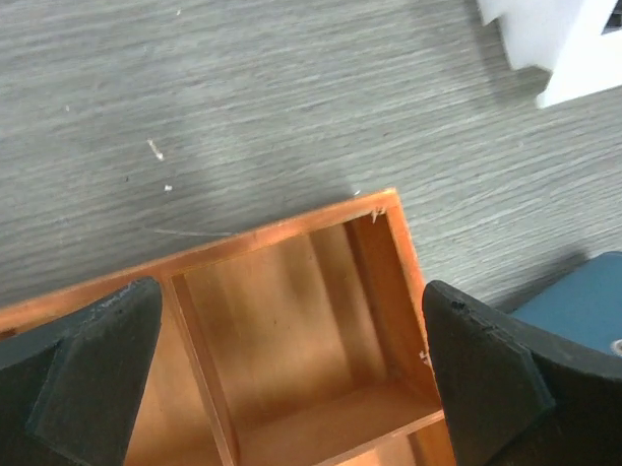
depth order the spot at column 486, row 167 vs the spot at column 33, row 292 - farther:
The spot at column 486, row 167
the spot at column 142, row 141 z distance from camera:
19.1 cm
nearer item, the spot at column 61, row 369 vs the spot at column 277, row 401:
The spot at column 61, row 369
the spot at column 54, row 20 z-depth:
18.6 cm
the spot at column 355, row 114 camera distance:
21.1 cm
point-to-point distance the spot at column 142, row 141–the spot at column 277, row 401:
13.0 cm
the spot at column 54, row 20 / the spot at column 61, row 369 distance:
16.8 cm
